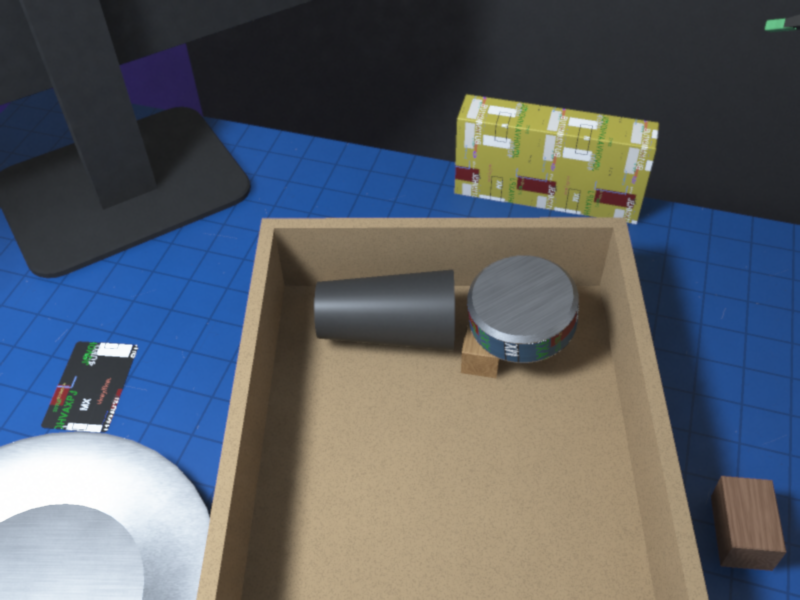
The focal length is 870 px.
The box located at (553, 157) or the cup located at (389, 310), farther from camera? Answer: The box is further away.
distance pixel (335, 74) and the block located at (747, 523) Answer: About 90.9 centimeters apart.
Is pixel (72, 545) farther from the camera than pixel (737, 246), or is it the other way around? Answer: Farther: pixel (737, 246)
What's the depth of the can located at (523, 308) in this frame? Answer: That's 65.6 centimeters.
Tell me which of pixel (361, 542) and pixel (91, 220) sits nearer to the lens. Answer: Pixel (361, 542) is the nearer one.
